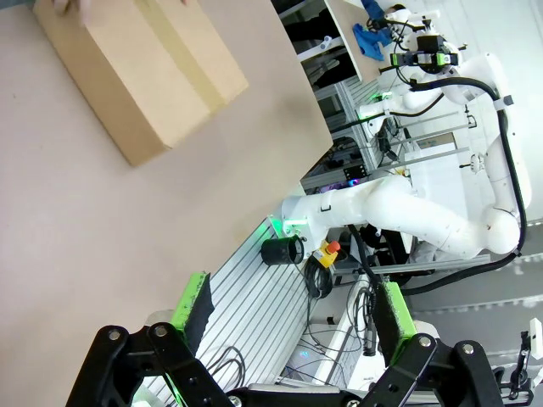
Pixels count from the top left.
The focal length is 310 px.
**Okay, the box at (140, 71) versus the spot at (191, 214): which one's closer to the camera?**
box at (140, 71)

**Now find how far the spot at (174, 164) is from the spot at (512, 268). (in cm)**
369.3

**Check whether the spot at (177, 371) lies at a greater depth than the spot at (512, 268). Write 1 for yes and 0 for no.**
0

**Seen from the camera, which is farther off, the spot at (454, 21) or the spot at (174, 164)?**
spot at (454, 21)

